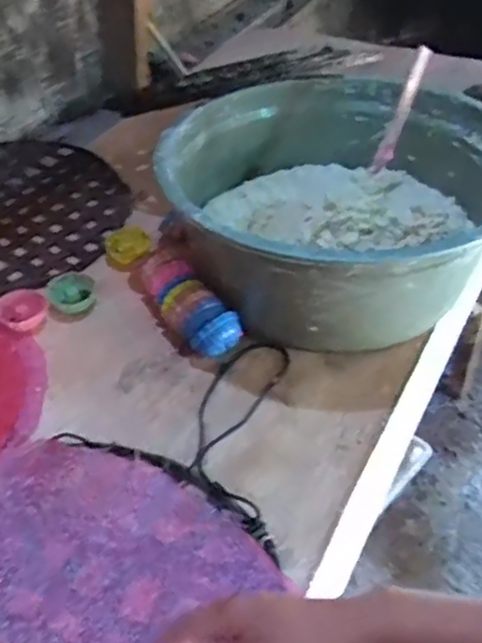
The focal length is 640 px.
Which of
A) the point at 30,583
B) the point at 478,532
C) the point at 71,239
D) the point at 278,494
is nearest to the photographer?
the point at 30,583

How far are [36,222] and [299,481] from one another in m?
0.56

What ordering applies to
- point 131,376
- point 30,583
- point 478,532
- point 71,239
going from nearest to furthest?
point 30,583 < point 131,376 < point 71,239 < point 478,532

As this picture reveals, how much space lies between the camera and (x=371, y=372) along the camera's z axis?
77.2cm

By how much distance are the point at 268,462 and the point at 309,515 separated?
0.210ft

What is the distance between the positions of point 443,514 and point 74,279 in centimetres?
123.1

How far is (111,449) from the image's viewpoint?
630mm

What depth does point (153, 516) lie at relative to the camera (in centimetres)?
59.3

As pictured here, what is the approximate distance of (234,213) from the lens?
873 mm

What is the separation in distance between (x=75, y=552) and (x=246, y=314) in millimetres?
323

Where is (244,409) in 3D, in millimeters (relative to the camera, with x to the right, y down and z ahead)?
(1, 92, 690)

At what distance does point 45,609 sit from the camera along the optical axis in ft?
1.72

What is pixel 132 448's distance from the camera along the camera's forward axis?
650mm

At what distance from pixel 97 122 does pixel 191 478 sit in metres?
0.97

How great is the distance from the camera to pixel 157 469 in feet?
2.03

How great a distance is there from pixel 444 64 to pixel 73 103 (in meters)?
0.75

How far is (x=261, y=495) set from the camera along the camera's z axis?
0.61 metres

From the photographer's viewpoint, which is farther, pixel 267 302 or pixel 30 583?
pixel 267 302

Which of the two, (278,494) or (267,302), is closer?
(278,494)

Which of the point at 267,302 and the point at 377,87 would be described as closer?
the point at 267,302

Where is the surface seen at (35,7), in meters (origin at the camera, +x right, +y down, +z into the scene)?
(-0.400, -0.610, 1.187)

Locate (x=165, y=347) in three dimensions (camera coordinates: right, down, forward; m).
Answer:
(-0.090, 0.030, 0.759)

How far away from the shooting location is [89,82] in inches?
54.71
